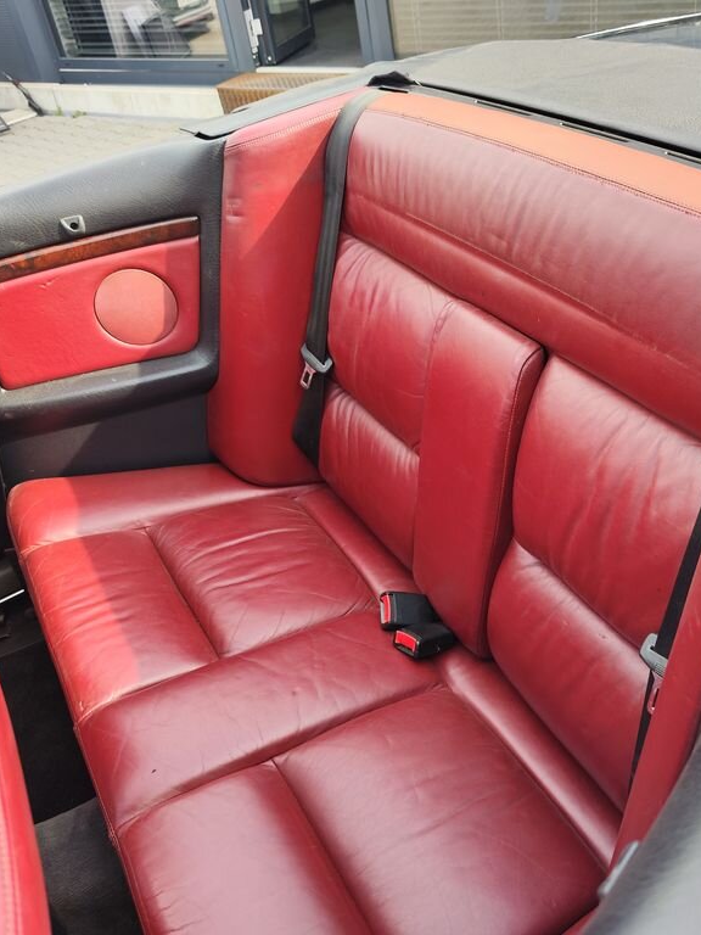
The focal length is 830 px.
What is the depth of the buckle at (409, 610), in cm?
118.8
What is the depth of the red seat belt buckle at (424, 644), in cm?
115.0
